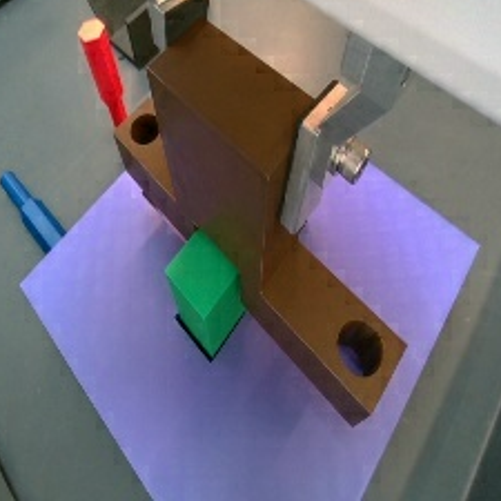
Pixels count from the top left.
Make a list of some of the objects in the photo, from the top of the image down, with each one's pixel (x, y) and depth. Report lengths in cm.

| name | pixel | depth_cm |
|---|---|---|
| red plastic peg | [94, 38] | 28.1 |
| blue plastic peg | [38, 219] | 31.3 |
| green block | [205, 286] | 18.0 |
| purple square sheet | [246, 424] | 20.4 |

